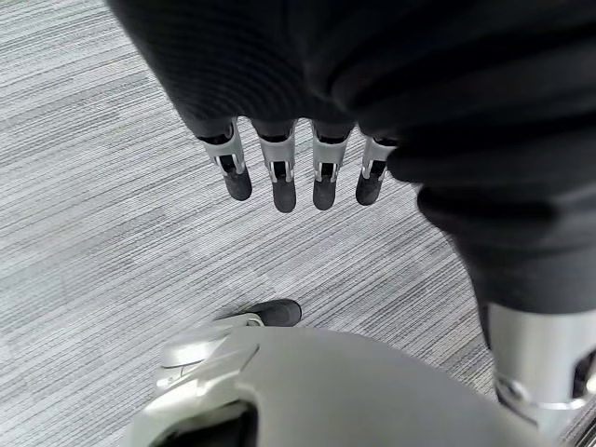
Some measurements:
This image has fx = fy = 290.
The spot at pixel (250, 27) and the spot at pixel (348, 340): which one is nearer to the camera?
A: the spot at pixel (348, 340) B: the spot at pixel (250, 27)
B
i need the depth for the spot at pixel (211, 309)
A: 1.838m B: 0.987m C: 0.530m D: 0.285m
C
In this picture, how far from the camera is the spot at pixel (92, 279)?
A: 0.234m B: 0.497m
B
Camera-to-spot at pixel (331, 310) range?
A: 1.010m B: 0.316m C: 1.806m D: 0.565m
D
Not the pixel distance, the real one: how far is the spot at pixel (348, 340) from the spot at pixel (250, 27)?
A: 0.064m B: 0.131m
B
Give me the direct distance from the spot at pixel (211, 309) to the spot at pixel (149, 88).
A: 0.444m B: 0.956m C: 2.061m D: 0.206m
A
What's the depth to the spot at pixel (52, 181)?
A: 0.510m B: 0.900m
A
Guess how far the spot at pixel (149, 88) is from the lens.
A: 0.890m B: 1.391m C: 0.570m D: 0.365m
C
